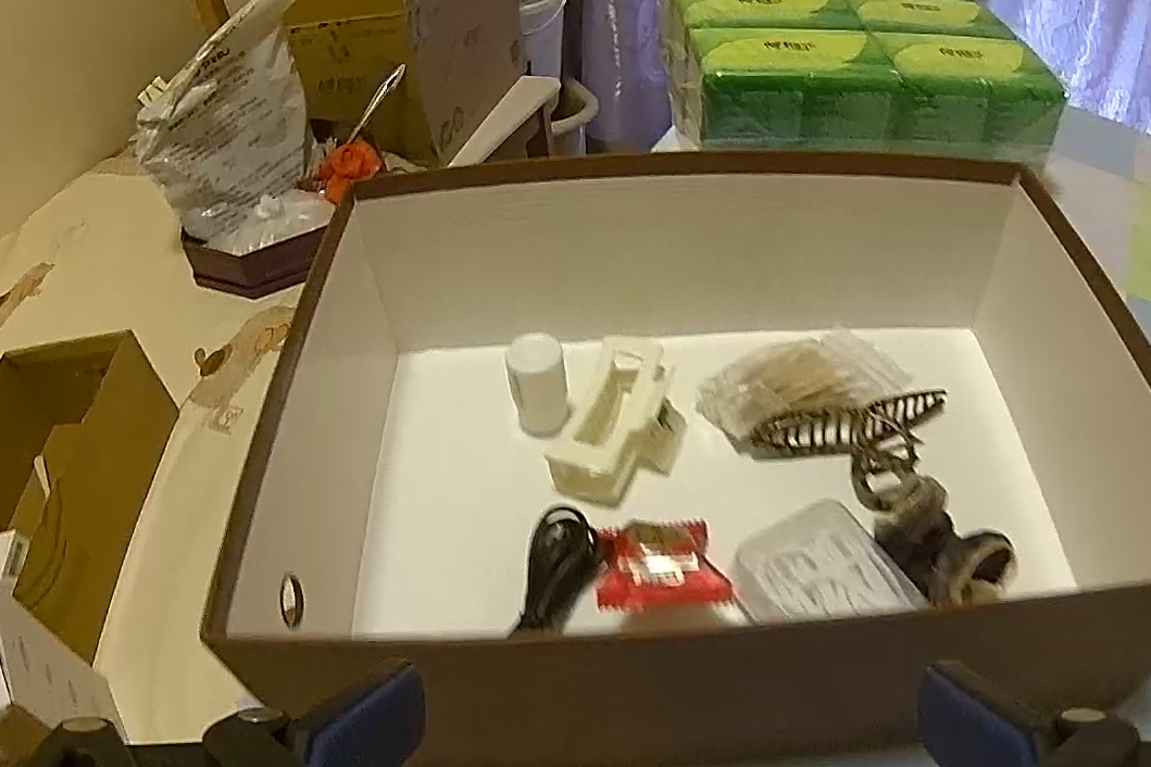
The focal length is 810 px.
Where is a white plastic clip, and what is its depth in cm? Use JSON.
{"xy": [625, 425], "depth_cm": 36.8}
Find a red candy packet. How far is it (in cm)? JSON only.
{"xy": [655, 562], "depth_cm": 31.1}
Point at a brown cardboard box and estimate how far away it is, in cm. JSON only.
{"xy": [70, 386], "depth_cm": 71.6}
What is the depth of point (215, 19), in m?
0.987
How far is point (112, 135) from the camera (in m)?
1.188
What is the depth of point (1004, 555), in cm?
31.1
